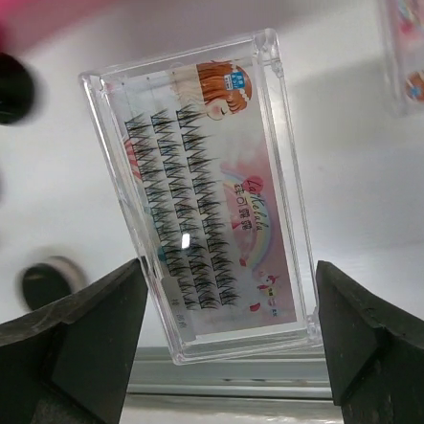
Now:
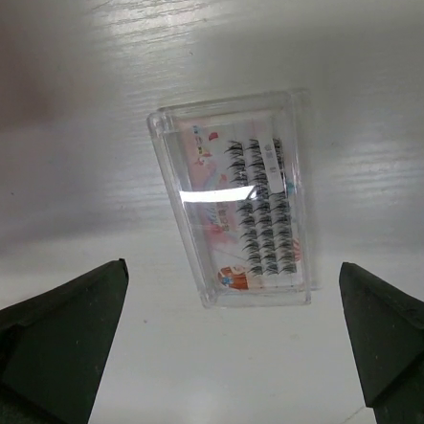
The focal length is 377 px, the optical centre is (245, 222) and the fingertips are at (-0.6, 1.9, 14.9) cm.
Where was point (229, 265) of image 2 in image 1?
[417, 69]
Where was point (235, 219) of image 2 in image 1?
out of view
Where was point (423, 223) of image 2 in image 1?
out of view
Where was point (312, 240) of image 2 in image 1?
out of view
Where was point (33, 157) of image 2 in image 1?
out of view
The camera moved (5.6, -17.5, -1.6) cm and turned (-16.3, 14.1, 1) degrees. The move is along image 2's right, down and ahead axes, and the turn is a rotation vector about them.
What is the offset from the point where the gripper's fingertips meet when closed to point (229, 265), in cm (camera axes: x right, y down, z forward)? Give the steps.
Same point in image 1: (417, 69)
Lens distortion: small
Corrected for the turn = (417, 69) rotated by (16.3, -14.1, -1) degrees = (329, -59)
Disparity in y = -59 - 265 = -324 px
Pixels from centre = -59 - 222 = -281 px
Depth = (focal length * move down - pixels from centre * move ahead) / disparity = (377 * (-17.5) - (-281) * (-1.6)) / (-324) = (-6597.5 - 449.6) / (-324) = -7047.1 / (-324) = 21.8 cm
Right of the camera = (x - centre x) * depth / focal length = (229 - 245) * 21.8 / 377 = -0.9 cm
Down from the camera = (y - centre y) * depth / focal length = (265 - 222) * 21.8 / 377 = 2.5 cm
From the fingertips = (right, down, depth) - fingertips = (-0.9, 2.5, 21.8) - (-0.6, 1.9, 14.9) = (-0.3, 0.6, 6.9) cm
Between the fingers? no
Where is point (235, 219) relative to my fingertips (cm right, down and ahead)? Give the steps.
Same point in image 1: out of view, so can't triangulate
Estimated depth: about 19.9 cm
Right of the camera = (x - centre x) * depth / focal length = (235 - 245) * 19.9 / 377 = -0.5 cm
Down from the camera = (y - centre y) * depth / focal length = (219 - 222) * 19.9 / 377 = -0.2 cm
From the fingertips = (right, down, depth) - fingertips = (-0.5, -0.2, 19.9) - (-0.6, 1.9, 14.9) = (0.1, -2.1, 5.0) cm
Between the fingers? no
